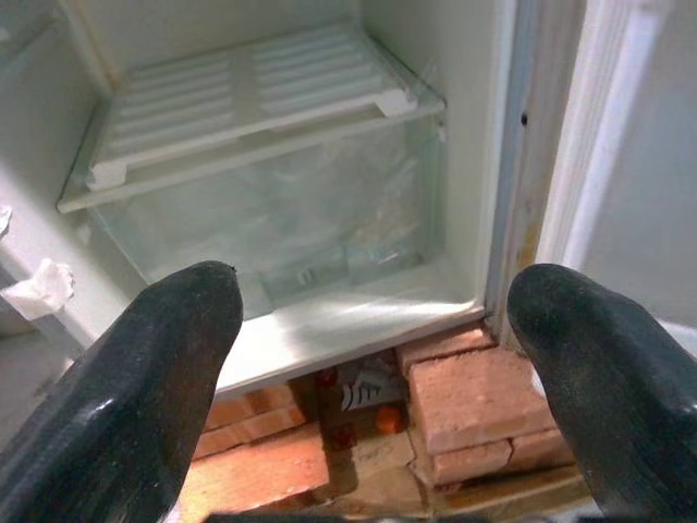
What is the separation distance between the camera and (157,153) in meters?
0.404

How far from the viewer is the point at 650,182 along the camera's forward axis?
267 mm

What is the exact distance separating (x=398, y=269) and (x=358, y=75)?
240mm

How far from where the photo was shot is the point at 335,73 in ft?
1.512

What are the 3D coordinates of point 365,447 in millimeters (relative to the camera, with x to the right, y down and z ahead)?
(20, 276, 657)

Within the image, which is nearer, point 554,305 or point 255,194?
point 554,305

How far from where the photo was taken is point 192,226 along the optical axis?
1.488 ft

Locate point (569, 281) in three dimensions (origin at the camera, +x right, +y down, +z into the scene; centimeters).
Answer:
(4.3, 0.4, 8.7)

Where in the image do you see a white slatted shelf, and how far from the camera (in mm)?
(241, 98), 454 mm

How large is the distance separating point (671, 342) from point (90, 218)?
45.5cm

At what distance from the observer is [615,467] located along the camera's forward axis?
69mm

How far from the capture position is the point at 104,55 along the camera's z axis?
0.546 m

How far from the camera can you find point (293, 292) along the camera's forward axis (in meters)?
0.558

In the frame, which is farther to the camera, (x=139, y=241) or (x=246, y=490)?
(x=246, y=490)

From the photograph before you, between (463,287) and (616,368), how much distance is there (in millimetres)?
480

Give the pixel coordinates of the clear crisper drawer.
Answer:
(273, 218)

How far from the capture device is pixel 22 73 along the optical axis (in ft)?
1.308

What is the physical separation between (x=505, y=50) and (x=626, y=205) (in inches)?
5.26

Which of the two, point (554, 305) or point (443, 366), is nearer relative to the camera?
point (554, 305)
